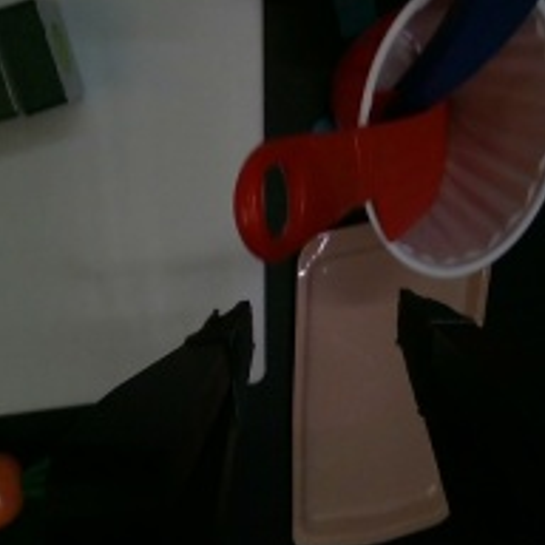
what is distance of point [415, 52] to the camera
22.3 centimeters
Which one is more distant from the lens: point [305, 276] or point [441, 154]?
Point [305, 276]
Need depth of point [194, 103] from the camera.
27.2 centimeters
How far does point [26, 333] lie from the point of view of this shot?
29.6 centimeters
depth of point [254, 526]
37.8 centimeters
